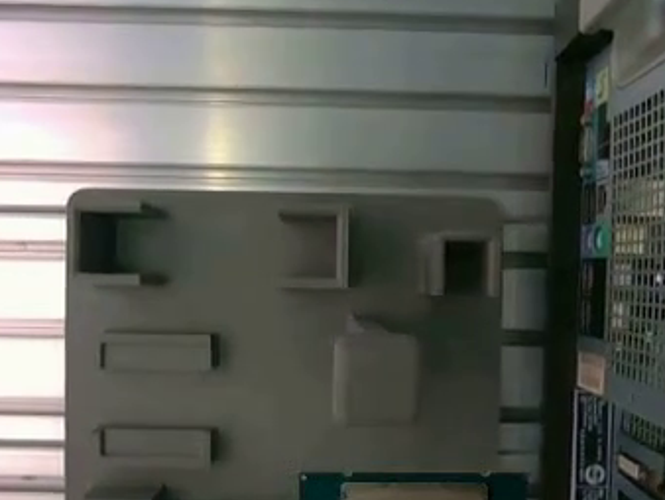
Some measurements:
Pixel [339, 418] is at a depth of 0.252 m.
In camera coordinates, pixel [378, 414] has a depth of 0.250 m.
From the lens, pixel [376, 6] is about 0.400 m away.
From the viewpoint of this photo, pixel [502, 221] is 0.390 m away.
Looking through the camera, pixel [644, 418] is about 0.288 m away.
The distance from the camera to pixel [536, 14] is 0.398 m.
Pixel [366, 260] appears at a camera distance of 0.390 m.
